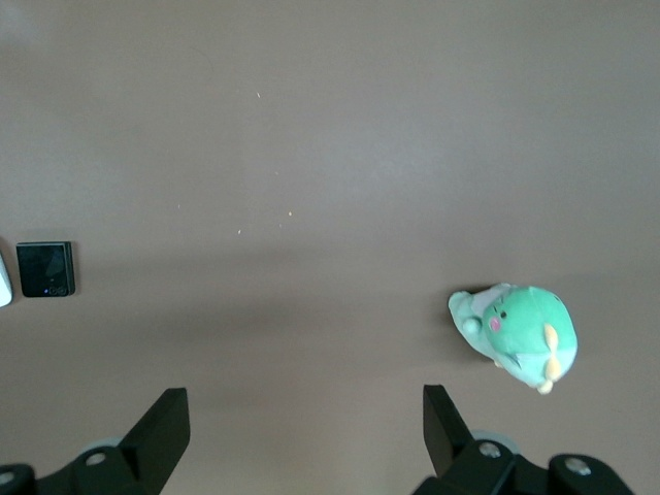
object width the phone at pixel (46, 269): 0.077 m.
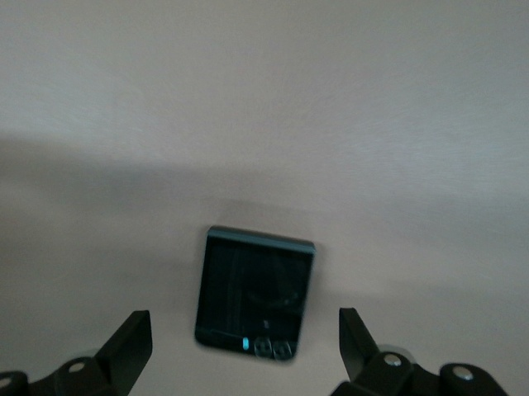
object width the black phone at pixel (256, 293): 0.068 m.
